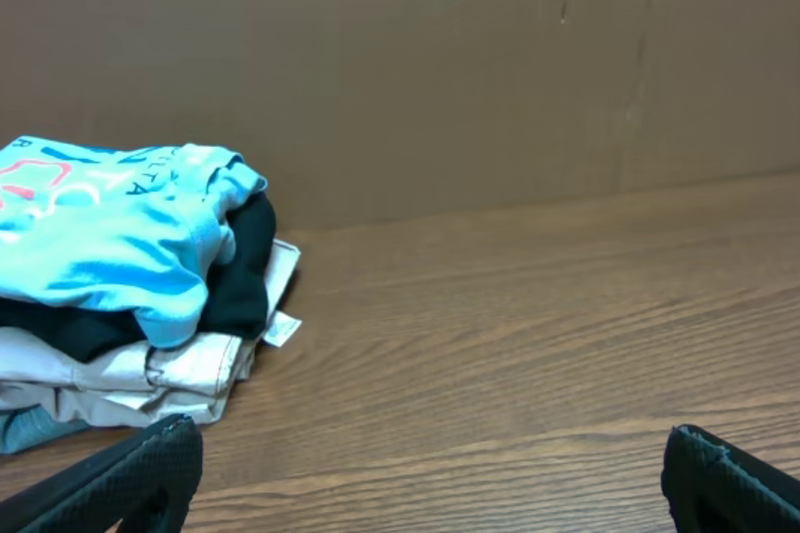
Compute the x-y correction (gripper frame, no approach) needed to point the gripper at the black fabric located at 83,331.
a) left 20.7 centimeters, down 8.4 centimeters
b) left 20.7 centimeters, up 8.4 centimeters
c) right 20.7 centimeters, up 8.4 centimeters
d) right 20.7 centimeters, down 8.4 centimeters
a
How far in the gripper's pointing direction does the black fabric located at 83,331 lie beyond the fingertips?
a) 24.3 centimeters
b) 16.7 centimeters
b
